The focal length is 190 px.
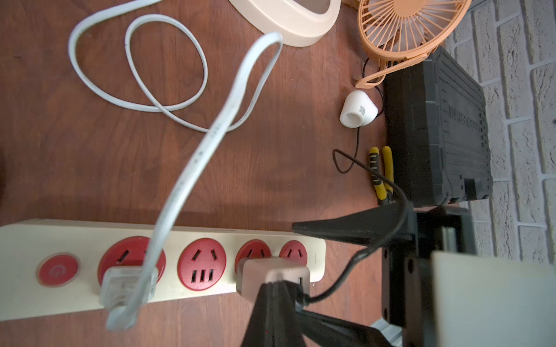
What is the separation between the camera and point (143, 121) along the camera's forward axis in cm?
15.5

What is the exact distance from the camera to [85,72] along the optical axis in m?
0.14

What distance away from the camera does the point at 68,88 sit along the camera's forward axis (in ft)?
0.43

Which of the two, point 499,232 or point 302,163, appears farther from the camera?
point 499,232

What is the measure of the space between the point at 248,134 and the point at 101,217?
0.14m

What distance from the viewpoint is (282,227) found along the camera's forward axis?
0.22 metres

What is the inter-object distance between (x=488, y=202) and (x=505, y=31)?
0.43 meters

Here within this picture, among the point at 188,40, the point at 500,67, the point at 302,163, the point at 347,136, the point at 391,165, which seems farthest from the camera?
the point at 500,67

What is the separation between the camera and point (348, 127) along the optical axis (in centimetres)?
30.2

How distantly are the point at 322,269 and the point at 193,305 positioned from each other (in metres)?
0.13

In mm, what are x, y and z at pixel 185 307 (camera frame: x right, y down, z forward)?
(-75, 103, 165)

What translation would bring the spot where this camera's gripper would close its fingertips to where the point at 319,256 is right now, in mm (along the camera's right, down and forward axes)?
(49, 30, 118)

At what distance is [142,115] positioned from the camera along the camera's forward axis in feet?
0.51

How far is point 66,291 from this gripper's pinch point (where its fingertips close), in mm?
115

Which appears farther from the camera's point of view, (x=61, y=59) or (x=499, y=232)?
(x=499, y=232)

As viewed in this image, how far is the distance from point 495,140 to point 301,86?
2.117 ft

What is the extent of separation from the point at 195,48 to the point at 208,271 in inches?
7.22

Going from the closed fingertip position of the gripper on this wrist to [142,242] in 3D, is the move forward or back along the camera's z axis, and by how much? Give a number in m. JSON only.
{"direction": "forward", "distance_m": 0.026}

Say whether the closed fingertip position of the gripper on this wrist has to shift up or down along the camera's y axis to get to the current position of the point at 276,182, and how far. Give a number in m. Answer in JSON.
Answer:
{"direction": "up", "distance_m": 0.046}

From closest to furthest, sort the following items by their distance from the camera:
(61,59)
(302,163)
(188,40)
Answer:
(61,59) < (188,40) < (302,163)

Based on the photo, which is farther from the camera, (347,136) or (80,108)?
(347,136)

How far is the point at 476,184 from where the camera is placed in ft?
1.36

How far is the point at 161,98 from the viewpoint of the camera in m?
0.16

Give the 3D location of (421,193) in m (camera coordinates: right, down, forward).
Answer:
(0.238, 0.023, 0.312)

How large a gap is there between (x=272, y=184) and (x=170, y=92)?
0.13 metres

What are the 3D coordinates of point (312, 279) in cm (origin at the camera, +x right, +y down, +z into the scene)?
(4.0, 9.8, 20.1)

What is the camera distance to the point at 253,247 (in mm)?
166
